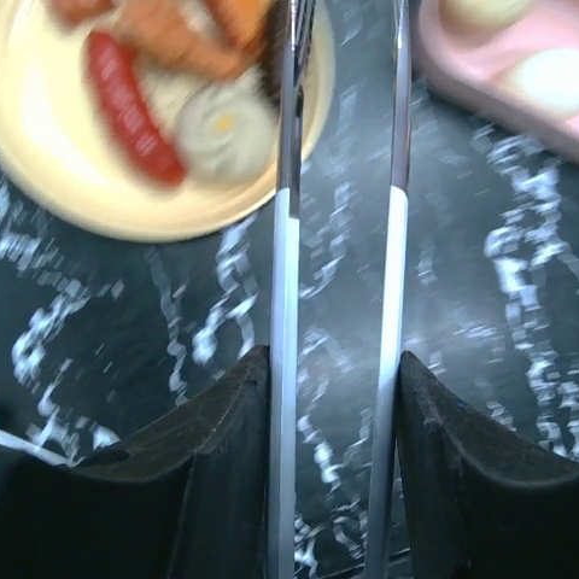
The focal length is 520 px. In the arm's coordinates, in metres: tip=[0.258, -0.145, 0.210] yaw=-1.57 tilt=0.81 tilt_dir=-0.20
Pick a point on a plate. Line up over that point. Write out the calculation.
Plate: pixel (31, 135)
Spot straight below the gripper: (276, 293)
Gap right in the image ~ -0.142 m
Gap up in the image ~ 0.095 m
Image right, in the arm's axes = (cos(yaw), sin(yaw)) = (cos(-1.57), sin(-1.57)) = (0.001, -1.000)
Image up, in the arm's axes = (-sin(yaw), cos(yaw)) = (1.000, 0.001)
Move = gap right * image right + gap up * image up = -0.142 * (0.001, -1.000) + 0.095 * (1.000, 0.001) = (0.095, 0.142) m
Goal = tip + move = (0.258, -0.145) + (0.095, 0.142) = (0.353, -0.003) m
Length of the move = sqrt(0.095**2 + 0.142**2) = 0.171 m
Lined up already (within 0.02 m)? 0.171 >= 0.02, so no
